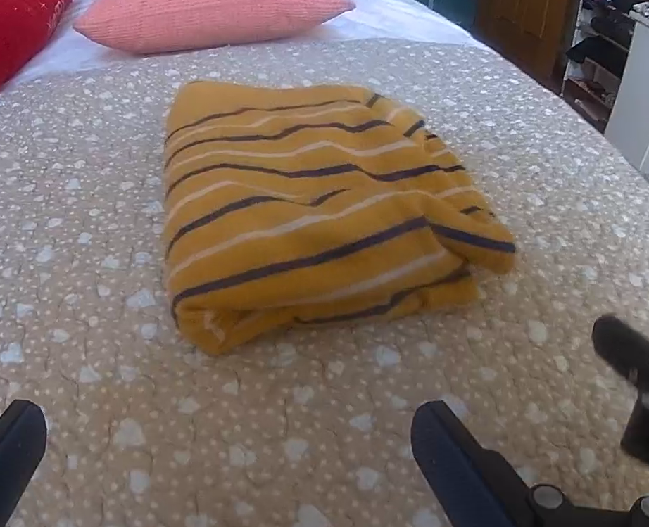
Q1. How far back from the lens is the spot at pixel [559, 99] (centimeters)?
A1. approx. 58.4 centimeters

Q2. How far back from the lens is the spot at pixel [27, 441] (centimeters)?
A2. approx. 8.0 centimeters

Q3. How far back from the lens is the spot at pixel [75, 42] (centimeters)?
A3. approx. 72.0 centimeters

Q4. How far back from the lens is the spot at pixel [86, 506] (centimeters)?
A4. approx. 16.2 centimeters

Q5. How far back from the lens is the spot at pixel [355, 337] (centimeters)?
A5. approx. 25.7 centimeters

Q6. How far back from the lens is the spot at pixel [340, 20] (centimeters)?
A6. approx. 77.7 centimeters

